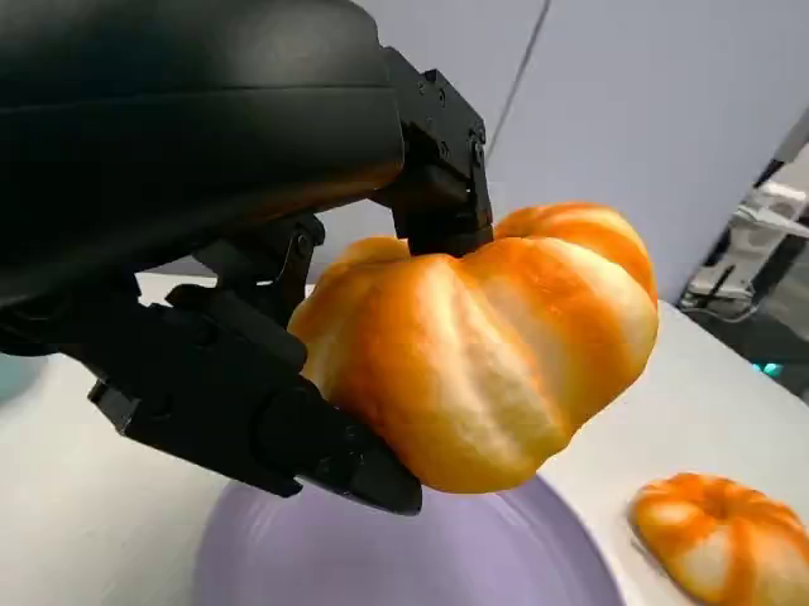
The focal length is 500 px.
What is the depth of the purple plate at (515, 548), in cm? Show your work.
True size: about 20.2 cm
Opposite edges: (204, 541), (592, 541)
Apparent size = 592 - 204 = 388 px
Distance from the camera = focal length * true size / apparent size = 500 * 20.2 / 388 = 26.0 cm
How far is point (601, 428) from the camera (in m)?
0.419
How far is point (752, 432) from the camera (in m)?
0.486
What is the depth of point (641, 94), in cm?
52.6
